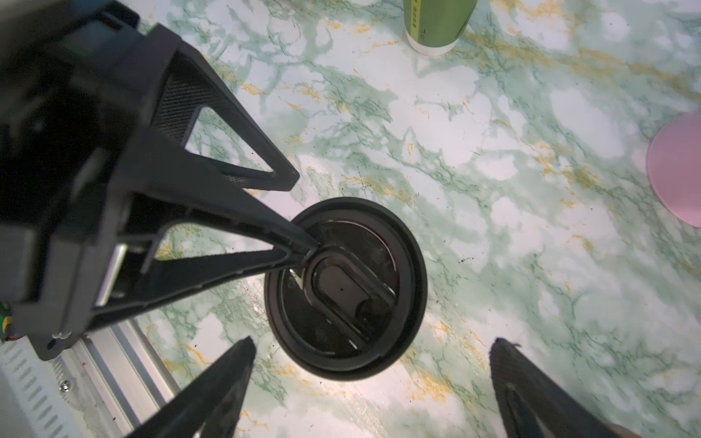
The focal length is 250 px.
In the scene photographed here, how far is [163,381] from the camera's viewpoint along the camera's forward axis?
0.235 meters

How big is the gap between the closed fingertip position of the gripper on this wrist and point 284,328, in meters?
0.047

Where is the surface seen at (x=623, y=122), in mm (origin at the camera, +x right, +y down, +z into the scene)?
(260, -87, 245)

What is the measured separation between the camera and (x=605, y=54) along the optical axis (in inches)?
10.12

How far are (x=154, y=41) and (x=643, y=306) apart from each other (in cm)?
37.8

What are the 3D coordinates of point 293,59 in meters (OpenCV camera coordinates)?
(-0.082, -0.167, 0.282)

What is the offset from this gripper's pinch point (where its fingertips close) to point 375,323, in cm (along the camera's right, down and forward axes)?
(0.5, -0.2, 2.2)

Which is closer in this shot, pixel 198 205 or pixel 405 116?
pixel 198 205

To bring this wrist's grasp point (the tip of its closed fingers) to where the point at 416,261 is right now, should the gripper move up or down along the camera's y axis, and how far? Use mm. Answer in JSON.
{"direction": "up", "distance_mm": 27}

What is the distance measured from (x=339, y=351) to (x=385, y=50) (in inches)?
11.23

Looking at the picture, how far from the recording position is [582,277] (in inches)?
8.86

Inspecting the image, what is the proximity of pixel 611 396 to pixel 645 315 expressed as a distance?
0.074 m

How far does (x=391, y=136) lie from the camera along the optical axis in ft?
0.851

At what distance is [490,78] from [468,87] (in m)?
0.025

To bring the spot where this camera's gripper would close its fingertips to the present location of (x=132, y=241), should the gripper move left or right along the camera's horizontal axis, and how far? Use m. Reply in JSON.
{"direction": "left", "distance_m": 0.067}

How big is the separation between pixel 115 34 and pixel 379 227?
0.388ft

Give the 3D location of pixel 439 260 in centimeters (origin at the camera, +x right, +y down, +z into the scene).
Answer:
(7.3, 4.2, 23.6)

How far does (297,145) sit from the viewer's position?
10.46 inches

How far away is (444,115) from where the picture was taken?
0.848 feet

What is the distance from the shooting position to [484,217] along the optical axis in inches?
9.43

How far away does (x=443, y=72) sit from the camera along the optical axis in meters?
0.266

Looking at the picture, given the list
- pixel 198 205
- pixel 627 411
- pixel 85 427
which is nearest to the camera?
pixel 198 205

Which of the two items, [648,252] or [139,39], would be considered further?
[648,252]

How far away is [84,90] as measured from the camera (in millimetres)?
65

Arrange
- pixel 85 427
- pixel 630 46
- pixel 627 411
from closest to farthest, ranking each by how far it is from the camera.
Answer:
pixel 627 411 < pixel 85 427 < pixel 630 46

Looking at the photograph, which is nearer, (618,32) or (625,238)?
(625,238)
